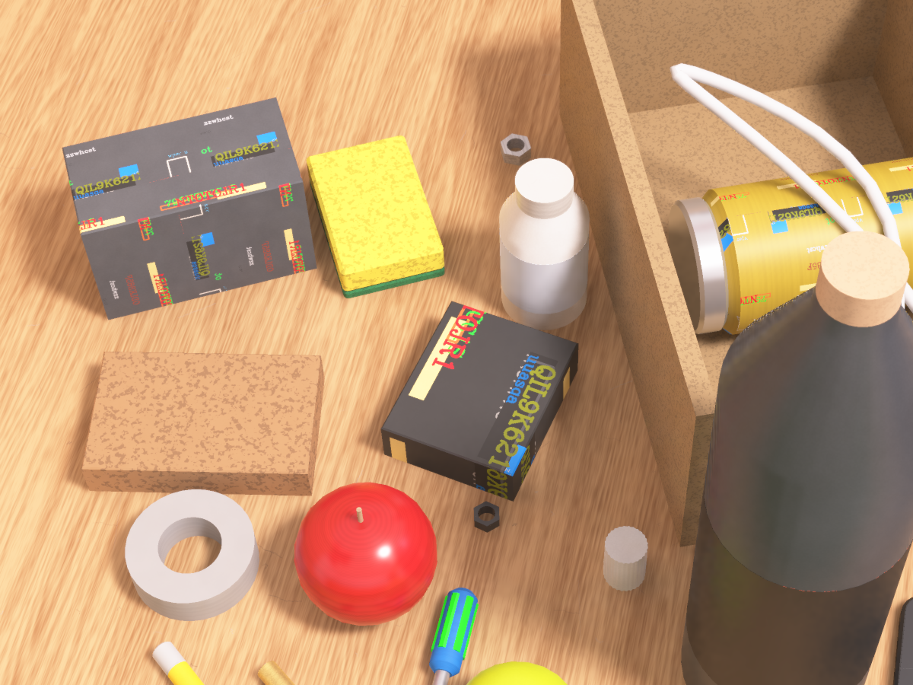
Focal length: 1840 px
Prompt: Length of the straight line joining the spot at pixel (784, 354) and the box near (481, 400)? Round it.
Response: The distance of the spot at pixel (784, 354) from the box near (481, 400) is about 0.30 m.

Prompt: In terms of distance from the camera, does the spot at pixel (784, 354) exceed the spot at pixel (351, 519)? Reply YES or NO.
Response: NO

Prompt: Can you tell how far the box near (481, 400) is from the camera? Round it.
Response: The distance from the camera to the box near (481, 400) is 0.95 m.

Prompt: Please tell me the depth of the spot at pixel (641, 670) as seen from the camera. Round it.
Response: Looking through the camera, the spot at pixel (641, 670) is about 0.89 m away.

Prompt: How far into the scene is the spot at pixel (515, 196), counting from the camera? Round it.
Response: The camera sees the spot at pixel (515, 196) at a depth of 0.95 m.

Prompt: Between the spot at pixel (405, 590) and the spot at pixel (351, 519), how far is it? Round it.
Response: The spot at pixel (351, 519) and the spot at pixel (405, 590) are 0.04 m apart.

